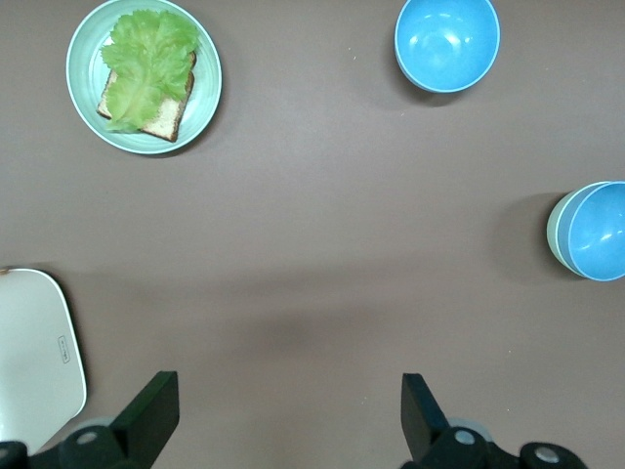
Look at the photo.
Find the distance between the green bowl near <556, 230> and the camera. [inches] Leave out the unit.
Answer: 20.3
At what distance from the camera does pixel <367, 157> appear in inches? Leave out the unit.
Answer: 21.0
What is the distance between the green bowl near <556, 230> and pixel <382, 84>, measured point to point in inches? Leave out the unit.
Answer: 12.3
